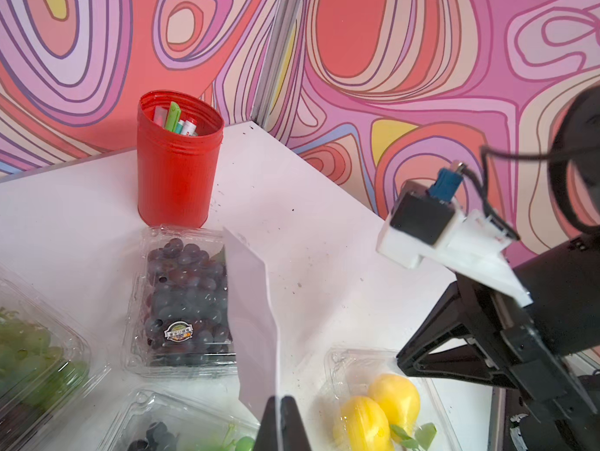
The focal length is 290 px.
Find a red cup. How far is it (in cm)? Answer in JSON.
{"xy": [178, 159], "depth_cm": 36.4}
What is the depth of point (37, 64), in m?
0.39
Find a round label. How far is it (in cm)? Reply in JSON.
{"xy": [180, 331], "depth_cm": 27.7}
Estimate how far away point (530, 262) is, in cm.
20.3
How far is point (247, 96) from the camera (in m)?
0.76
